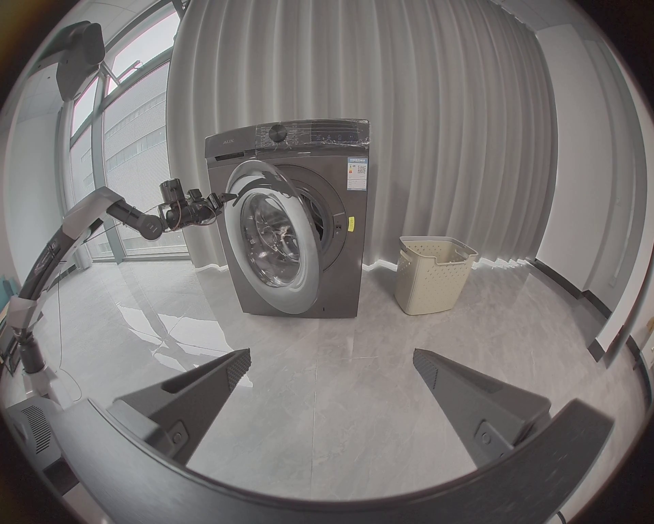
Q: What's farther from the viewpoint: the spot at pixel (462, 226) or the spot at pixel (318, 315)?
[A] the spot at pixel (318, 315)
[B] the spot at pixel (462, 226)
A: [B]
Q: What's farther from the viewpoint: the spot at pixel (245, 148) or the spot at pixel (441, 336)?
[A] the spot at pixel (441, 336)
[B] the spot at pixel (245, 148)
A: [A]
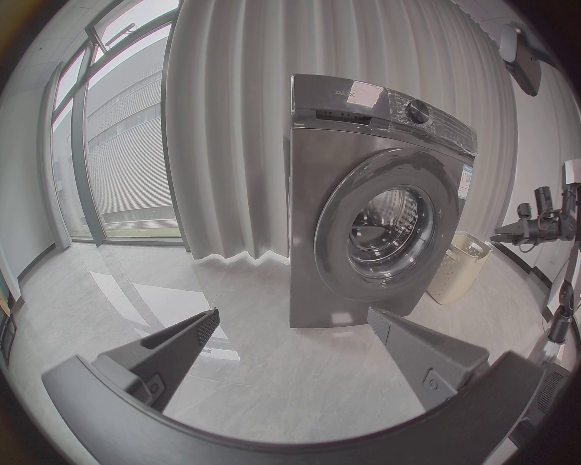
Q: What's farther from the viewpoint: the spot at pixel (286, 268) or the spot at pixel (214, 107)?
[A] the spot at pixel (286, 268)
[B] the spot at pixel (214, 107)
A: [A]
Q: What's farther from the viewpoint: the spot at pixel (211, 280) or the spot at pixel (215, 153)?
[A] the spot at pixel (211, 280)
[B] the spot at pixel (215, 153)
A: [A]
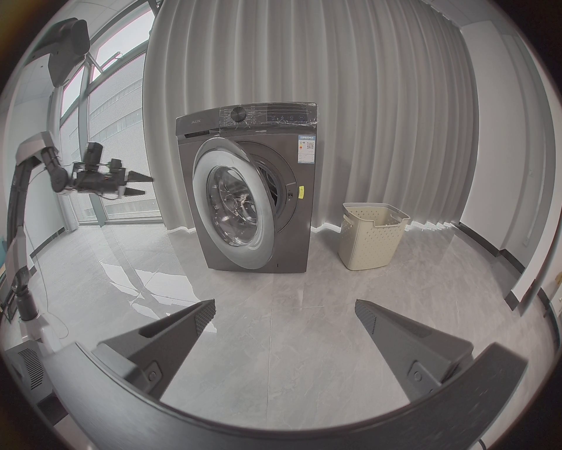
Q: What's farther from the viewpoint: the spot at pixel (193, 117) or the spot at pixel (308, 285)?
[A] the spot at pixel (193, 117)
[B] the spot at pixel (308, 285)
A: [B]
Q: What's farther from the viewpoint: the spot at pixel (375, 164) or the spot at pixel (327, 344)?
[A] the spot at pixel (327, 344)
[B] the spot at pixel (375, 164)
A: [B]
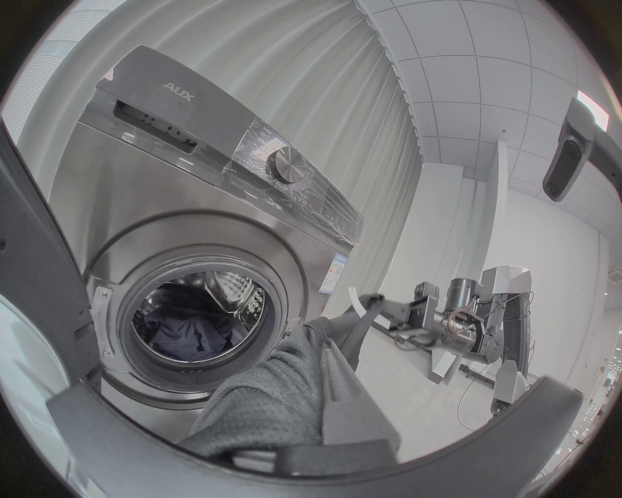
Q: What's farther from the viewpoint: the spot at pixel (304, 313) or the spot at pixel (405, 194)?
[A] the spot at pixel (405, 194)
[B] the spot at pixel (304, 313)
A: [A]
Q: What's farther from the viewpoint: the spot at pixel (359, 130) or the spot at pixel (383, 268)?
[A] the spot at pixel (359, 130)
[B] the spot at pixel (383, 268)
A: [B]
